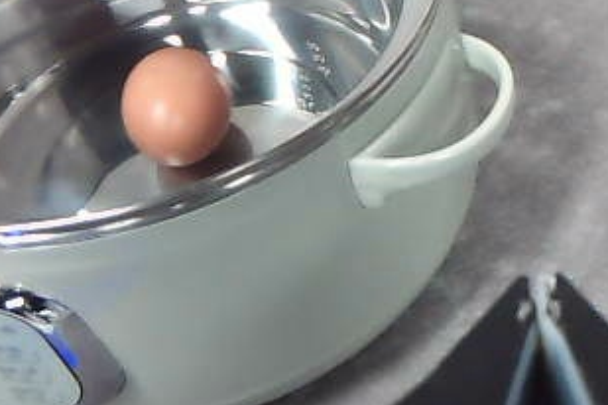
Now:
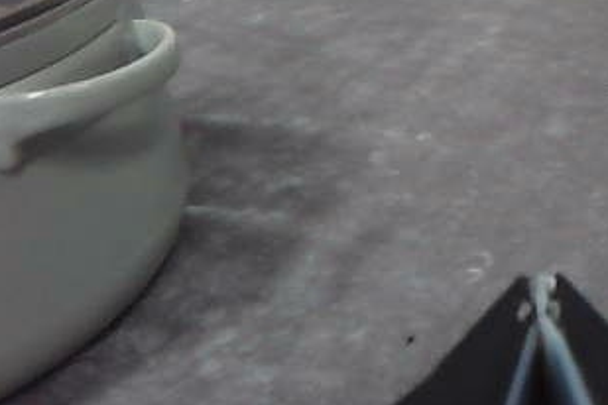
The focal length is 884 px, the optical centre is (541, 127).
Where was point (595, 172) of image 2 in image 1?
out of view
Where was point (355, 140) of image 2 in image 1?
[607, 56]
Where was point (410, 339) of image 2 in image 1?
out of view
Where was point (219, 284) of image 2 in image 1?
[505, 229]
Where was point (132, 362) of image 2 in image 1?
[445, 312]
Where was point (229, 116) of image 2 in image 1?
[480, 10]
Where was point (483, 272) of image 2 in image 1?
out of view
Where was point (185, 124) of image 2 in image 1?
hidden
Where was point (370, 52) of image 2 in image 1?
out of view
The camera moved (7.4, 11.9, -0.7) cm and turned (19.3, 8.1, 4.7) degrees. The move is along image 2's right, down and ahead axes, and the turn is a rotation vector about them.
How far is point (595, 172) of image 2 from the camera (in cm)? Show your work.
Same point in image 1: out of view, so can't triangulate
Depth ≈ 45.4 cm
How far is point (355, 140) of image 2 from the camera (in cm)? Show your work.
Same point in image 1: (607, 56)
Lens distortion: small
With the camera's turn undone = (607, 56) rotated by (-19.3, -8.1, -4.7) degrees = (487, 359)
Parallax in y = 359 − 140 = 219 px
Pixels from centre = 359 − 127 = 232 px
Depth = (focal length × move down − pixels from centre × move ahead) ÷ parallax = (884 × 11.9 − 232 × (-0.7)) ÷ 219 = (10519.6 − (-162.4)) ÷ 219 = 10682 ÷ 219 = 48.8 cm
